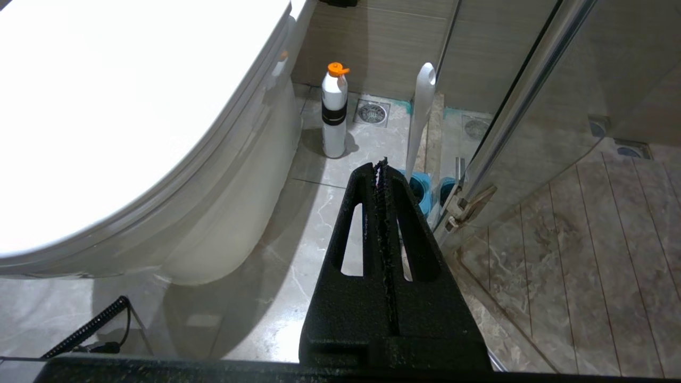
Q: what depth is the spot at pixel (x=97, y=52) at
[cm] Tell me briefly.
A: 45 centimeters, roughly.
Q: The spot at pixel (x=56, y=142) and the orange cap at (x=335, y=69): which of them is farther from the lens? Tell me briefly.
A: The orange cap at (x=335, y=69), by depth.
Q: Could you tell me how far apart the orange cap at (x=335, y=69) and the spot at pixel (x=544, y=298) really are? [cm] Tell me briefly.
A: About 63 centimeters, straight-line.
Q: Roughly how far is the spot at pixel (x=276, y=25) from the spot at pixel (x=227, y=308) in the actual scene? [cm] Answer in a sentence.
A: It comes to 53 centimeters.
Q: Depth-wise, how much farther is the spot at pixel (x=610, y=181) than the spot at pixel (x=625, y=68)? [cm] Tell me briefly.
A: Estimated 53 centimeters.
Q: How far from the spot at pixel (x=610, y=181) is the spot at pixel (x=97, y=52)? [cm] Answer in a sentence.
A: My estimate is 111 centimeters.
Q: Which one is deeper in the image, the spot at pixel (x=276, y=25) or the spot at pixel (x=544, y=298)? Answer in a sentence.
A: The spot at pixel (x=544, y=298) is further.
